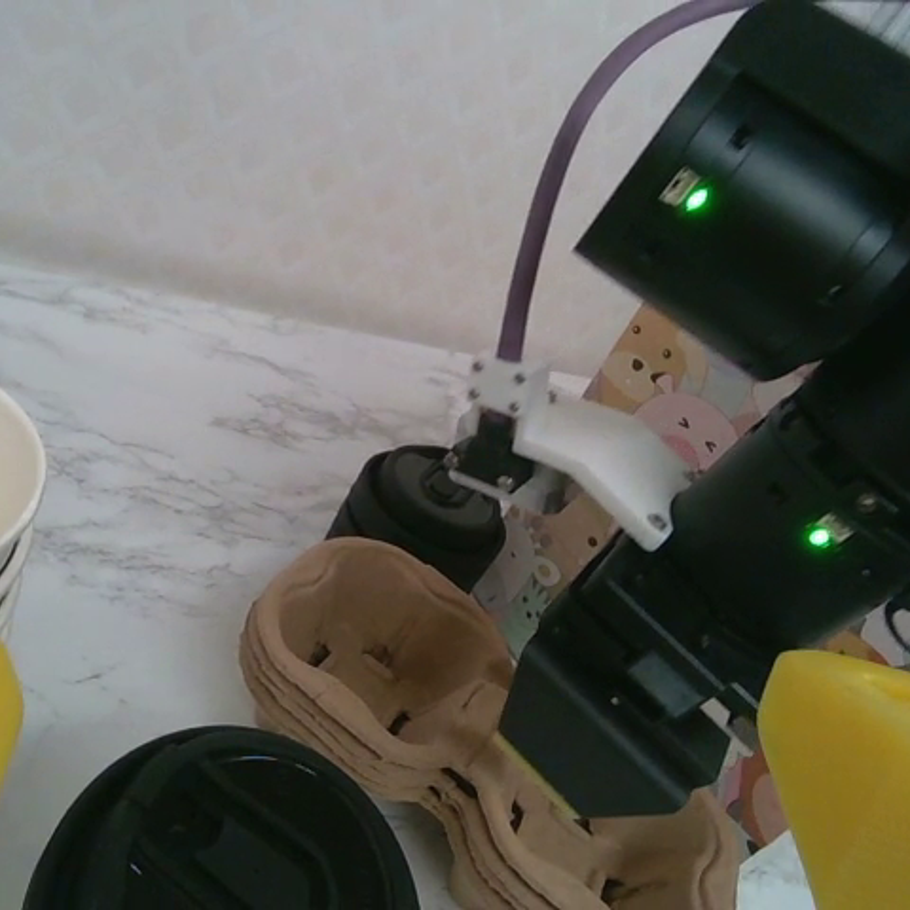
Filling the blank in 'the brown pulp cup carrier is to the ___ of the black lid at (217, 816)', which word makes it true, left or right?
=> Right
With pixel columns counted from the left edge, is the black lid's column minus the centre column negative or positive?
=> Negative
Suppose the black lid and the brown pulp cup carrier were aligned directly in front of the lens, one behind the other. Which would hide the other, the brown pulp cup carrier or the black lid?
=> The black lid
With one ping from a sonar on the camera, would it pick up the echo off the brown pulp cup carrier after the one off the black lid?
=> Yes
